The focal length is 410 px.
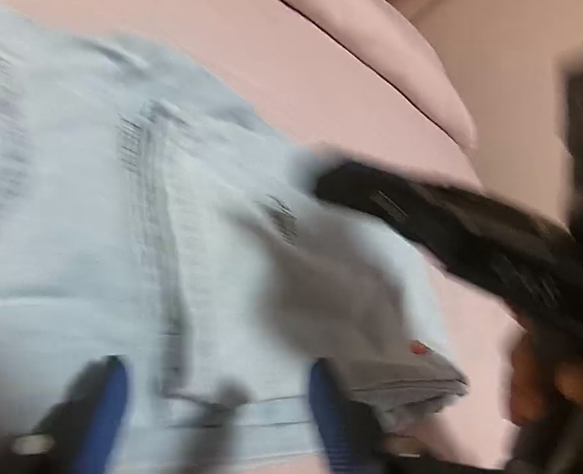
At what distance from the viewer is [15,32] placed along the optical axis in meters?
0.157

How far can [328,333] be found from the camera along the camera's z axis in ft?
0.645

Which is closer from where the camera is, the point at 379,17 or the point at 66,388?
the point at 66,388

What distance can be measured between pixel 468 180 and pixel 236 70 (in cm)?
55.5

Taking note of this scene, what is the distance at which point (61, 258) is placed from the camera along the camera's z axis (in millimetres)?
123

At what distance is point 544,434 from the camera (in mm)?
133

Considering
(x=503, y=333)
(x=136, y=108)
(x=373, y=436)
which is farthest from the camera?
(x=503, y=333)

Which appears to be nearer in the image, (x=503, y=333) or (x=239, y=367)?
(x=239, y=367)

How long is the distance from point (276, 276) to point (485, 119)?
1.478 metres

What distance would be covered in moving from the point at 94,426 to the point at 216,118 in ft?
0.573

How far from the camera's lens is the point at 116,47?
19.2 cm

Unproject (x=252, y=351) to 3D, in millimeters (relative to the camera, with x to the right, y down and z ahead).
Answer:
(-15, 45, 159)

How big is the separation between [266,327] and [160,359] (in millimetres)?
52

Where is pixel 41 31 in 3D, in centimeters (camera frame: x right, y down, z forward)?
(-12.6, -11.3, 17.0)

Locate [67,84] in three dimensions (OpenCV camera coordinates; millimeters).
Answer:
(-101, -74, 164)

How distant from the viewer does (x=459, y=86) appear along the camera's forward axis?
147.5cm

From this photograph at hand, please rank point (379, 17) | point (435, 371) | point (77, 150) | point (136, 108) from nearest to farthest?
1. point (77, 150)
2. point (136, 108)
3. point (435, 371)
4. point (379, 17)

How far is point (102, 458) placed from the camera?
0.074 meters

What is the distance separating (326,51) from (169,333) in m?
0.457

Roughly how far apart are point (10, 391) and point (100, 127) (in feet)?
0.390

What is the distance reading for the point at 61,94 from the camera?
0.158m

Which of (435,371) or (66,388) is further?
(435,371)

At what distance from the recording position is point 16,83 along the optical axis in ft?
0.471
